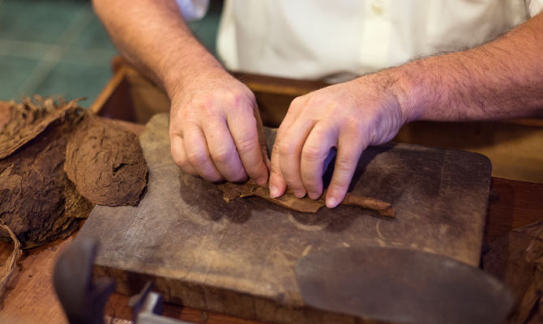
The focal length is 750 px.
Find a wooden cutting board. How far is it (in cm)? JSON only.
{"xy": [275, 234], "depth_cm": 78.4}
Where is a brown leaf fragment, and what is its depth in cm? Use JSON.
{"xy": [302, 202], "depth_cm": 81.6}
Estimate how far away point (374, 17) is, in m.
1.010
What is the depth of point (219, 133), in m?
0.821
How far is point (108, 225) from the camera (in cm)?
80.5
